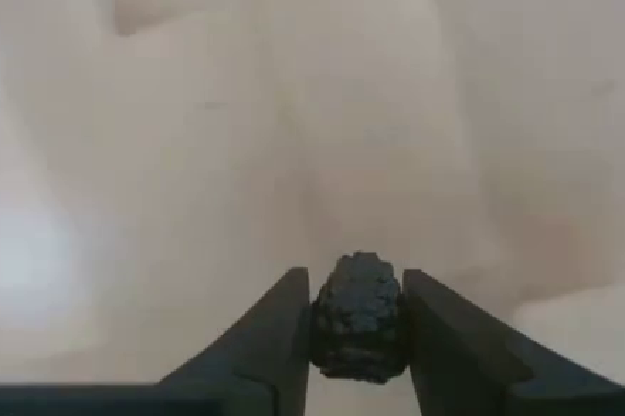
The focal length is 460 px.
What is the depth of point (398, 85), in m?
0.134
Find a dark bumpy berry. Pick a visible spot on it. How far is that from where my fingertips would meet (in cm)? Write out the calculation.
Where the fingertips would meet: at (364, 299), depth ≈ 10.9 cm
Dark bumpy berry: at (357, 306), depth ≈ 10.0 cm
Forward = object depth - fingertip depth = 10.0 - 10.9 = -0.9 cm
Right of the fingertips ≈ -0.2 cm
Down from the fingertips ≈ 0.0 cm
Total distance = sqrt(forward^2 + right^2 + down^2) = sqrt((-0.9)^2 + (-0.2)^2 + 0.0^2) = 0.9 cm
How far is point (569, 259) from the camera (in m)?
0.136
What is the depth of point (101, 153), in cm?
15.6
